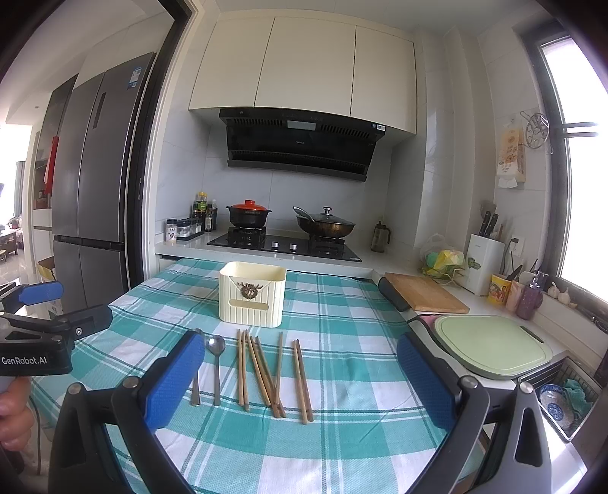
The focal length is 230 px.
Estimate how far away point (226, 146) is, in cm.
136.7
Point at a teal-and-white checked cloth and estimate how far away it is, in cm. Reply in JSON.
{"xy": [372, 438], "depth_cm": 26.3}
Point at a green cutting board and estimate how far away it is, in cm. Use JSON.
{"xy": [474, 347], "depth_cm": 38.0}
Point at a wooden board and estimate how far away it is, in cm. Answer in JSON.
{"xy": [421, 292], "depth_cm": 68.6}
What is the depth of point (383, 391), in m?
0.365
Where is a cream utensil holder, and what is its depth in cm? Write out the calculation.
Pixel: (252, 290)
Edges: (219, 291), (283, 297)
Size in the image = sqrt((283 - 219)^2 + (297 - 291)^2) = 64 px
Actual size: about 15.4 cm
Distance from the camera = focal length * actual size / size in the image = 230 * 15.4 / 64 = 55.3 cm
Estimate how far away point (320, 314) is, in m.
0.657
